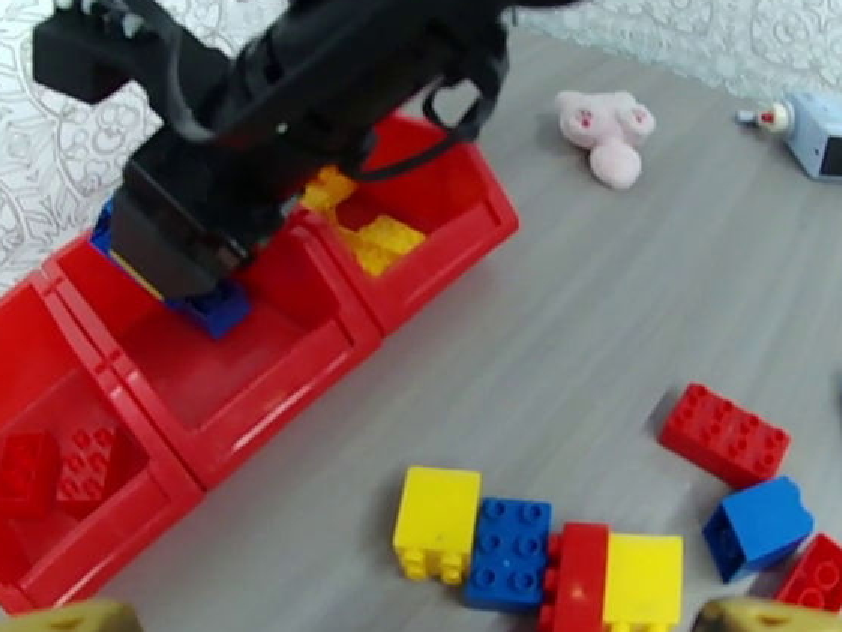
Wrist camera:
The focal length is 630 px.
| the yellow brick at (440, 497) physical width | 32 millimeters |
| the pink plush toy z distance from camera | 440 millimeters |
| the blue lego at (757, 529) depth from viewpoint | 227 millimeters |
